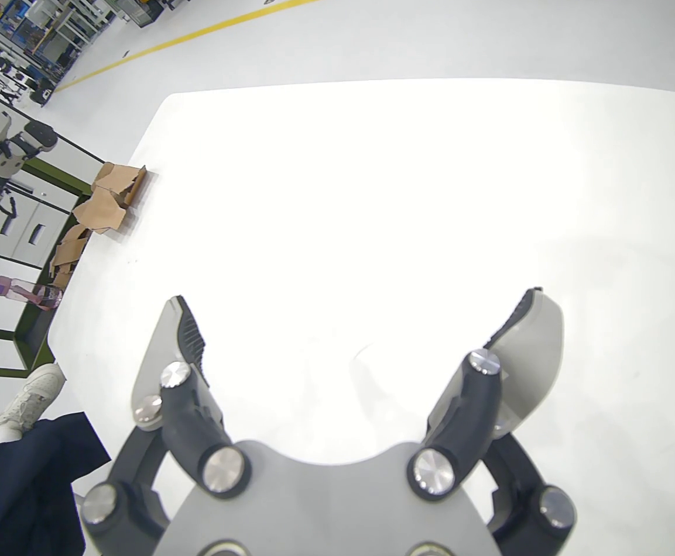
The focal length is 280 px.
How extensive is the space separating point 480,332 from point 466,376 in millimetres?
162

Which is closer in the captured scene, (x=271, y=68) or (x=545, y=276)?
(x=545, y=276)

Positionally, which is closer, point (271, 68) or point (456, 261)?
point (456, 261)

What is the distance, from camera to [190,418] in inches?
2.63

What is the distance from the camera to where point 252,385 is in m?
0.30

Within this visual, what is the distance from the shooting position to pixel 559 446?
0.17 meters

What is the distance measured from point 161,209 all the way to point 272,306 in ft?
1.04

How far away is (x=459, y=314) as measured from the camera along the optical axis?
22.5cm

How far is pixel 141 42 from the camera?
2879 mm

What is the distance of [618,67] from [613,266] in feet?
3.73

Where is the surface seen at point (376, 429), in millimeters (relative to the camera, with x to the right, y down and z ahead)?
(32, 127, 230)

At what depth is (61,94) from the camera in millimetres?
3845

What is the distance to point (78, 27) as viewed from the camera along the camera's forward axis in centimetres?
368.7

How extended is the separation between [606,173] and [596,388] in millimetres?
164

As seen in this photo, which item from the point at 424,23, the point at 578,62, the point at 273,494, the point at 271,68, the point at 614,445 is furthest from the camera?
the point at 271,68

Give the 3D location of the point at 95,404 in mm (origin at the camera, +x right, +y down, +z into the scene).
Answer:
(-381, 198, 413)

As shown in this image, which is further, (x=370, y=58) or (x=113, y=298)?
(x=370, y=58)

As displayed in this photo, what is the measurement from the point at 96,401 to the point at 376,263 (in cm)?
48.3

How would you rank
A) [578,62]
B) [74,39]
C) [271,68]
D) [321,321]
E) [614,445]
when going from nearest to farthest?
[614,445] < [321,321] < [578,62] < [271,68] < [74,39]

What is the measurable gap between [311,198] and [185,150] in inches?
12.63

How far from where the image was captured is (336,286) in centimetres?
28.4

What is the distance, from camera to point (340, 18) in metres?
1.49

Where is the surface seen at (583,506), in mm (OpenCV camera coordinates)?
(158, 147, 157)
